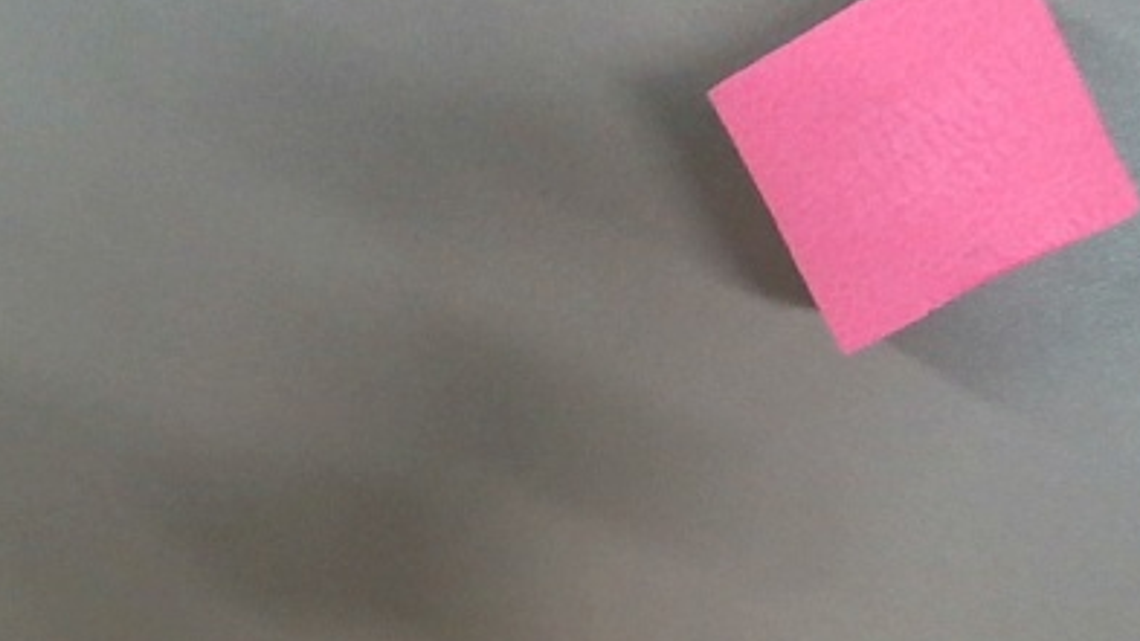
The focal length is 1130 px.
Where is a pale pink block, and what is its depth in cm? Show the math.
Position in the image: (923, 143)
Endpoints: (858, 5), (994, 277)
Apparent size = √((994 - 858)² + (277 - 5)²) = 304 px
Actual size ≈ 5.7 cm
Depth = focal length · actual size / apparent size = 1130 · 5.7 / 304 = 21.2 cm
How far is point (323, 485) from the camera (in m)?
0.326
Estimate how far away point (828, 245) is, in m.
0.218
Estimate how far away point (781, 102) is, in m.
0.215
